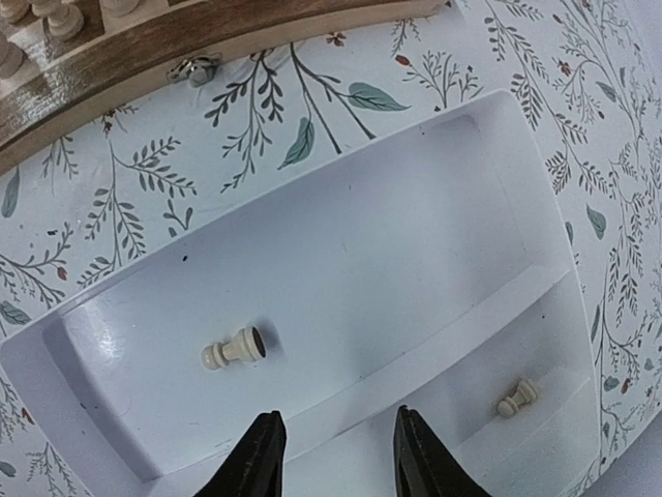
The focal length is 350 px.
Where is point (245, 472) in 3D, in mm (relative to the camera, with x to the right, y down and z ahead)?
(-18, 48, 63)

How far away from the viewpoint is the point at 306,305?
16.0 centimetres

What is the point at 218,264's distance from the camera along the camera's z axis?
151mm

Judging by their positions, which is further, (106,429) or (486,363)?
(486,363)

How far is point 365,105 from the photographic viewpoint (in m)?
0.166

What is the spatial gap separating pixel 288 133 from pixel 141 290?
0.099 m

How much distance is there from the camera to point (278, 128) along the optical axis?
0.513ft

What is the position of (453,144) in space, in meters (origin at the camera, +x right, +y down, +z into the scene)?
(0.065, -0.054, 0.176)

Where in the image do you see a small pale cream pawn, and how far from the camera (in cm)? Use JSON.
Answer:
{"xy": [233, 351], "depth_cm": 15.1}

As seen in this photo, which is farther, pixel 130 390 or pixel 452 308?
pixel 452 308

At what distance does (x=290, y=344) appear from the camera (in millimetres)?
159

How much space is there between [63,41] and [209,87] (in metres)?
0.076

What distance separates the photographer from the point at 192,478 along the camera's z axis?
144mm

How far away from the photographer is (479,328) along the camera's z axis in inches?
6.34

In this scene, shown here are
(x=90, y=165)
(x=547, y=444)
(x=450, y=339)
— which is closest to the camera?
(x=90, y=165)

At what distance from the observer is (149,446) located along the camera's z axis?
144 millimetres

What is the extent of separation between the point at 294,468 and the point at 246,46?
8.32 inches

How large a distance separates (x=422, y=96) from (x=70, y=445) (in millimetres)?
245
